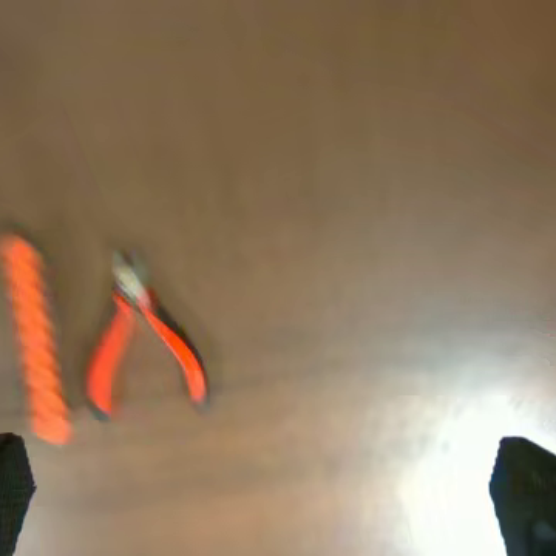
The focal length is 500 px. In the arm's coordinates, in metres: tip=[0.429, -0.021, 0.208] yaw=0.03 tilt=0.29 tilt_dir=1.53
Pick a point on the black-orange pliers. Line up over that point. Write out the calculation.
Black-orange pliers: at (133, 300)
Where the gripper would land: (249, 283)
Gap right in the picture ~ -0.070 m
Gap up in the picture ~ -0.011 m
Picture right, in the arm's axes = (cos(yaw), sin(yaw)) = (cos(0.03), sin(0.03)) = (1.000, 0.030)
Picture up, in the arm's axes = (-sin(yaw), cos(yaw)) = (-0.030, 1.000)
Move = gap right * picture right + gap up * picture up = -0.070 * (1.000, 0.030) + (-0.011) * (-0.030, 1.000) = (-0.070, -0.013) m
New position = tip + move = (0.429, -0.021) + (-0.070, -0.013) = (0.359, -0.034) m
Distance to move = sqrt((-0.070)**2 + (-0.013)**2) = 0.071 m
Already lined up (within 0.02 m)? 0.071 >= 0.02, so no
